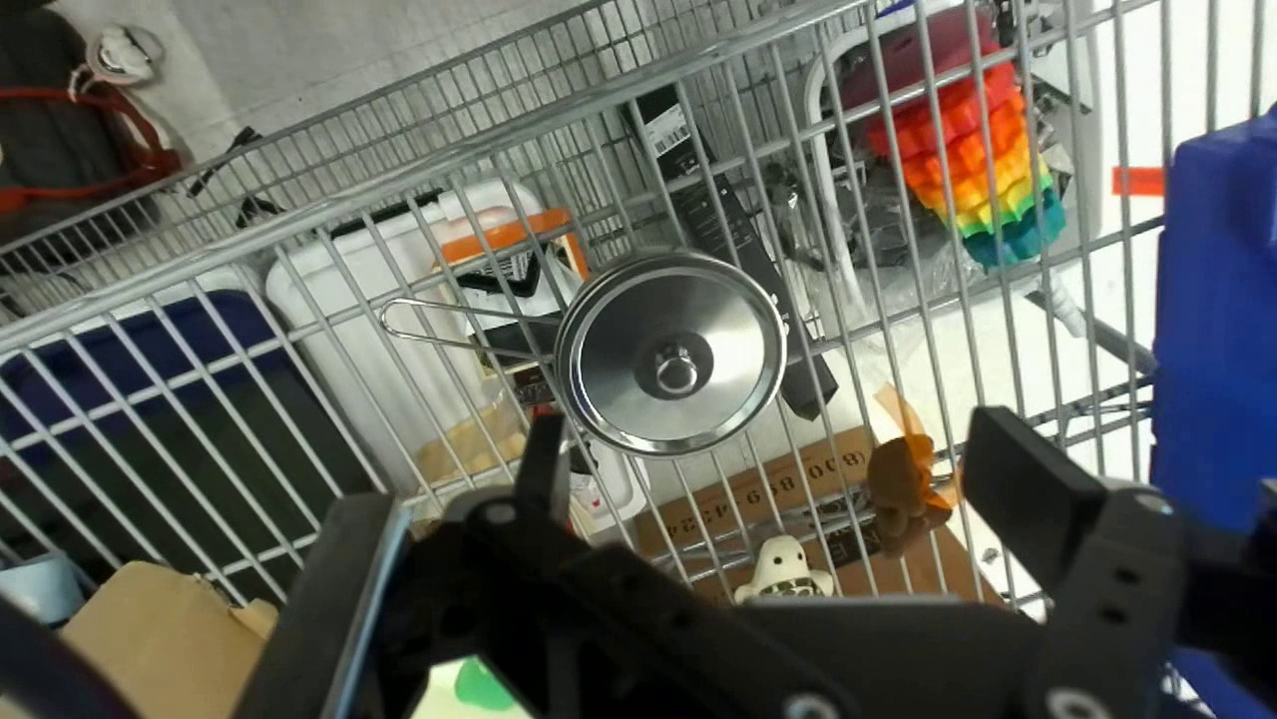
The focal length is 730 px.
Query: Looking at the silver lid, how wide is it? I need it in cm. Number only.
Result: 9.6
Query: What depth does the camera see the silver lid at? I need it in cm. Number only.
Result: 30.7
